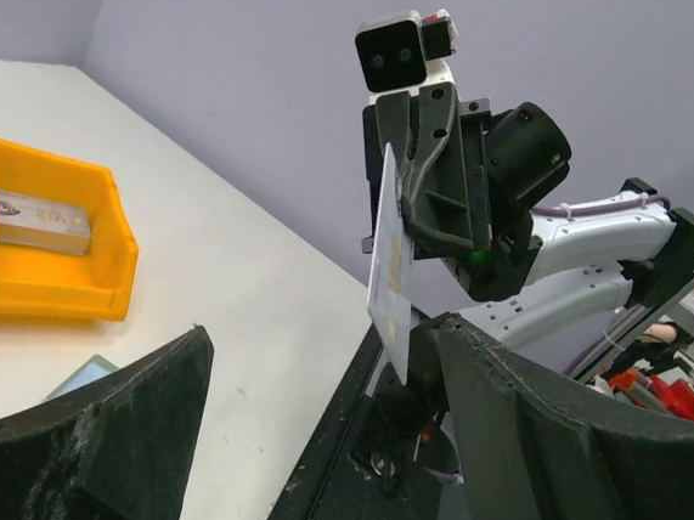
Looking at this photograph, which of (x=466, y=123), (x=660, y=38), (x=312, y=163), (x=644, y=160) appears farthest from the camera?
(x=312, y=163)

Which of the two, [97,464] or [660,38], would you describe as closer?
[97,464]

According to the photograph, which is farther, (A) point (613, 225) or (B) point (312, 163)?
(B) point (312, 163)

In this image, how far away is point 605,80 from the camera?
26.79 inches

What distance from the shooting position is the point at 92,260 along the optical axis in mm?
495

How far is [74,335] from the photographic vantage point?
1.388ft

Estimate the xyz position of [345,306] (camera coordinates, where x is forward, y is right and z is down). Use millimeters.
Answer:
(746, -2, 73)

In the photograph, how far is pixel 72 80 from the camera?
0.815 metres

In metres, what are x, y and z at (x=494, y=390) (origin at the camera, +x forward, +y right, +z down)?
(0.095, 0.029, 0.026)

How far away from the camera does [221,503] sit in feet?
1.245

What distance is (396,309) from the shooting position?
185 mm

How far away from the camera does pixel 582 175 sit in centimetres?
72.9

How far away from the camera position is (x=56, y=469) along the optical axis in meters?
0.069

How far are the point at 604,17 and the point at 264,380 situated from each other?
660 millimetres

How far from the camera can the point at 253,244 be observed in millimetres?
733

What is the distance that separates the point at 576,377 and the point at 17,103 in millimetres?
959

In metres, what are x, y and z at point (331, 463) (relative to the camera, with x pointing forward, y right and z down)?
(0.482, -0.016, 0.209)

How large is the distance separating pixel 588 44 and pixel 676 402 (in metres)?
1.058

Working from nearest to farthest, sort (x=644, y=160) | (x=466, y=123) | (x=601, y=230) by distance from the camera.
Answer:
(x=466, y=123), (x=601, y=230), (x=644, y=160)

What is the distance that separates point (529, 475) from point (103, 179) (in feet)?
1.747

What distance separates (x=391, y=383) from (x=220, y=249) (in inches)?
11.75

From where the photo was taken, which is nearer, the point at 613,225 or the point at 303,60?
the point at 613,225

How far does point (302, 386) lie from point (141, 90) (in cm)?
65.7
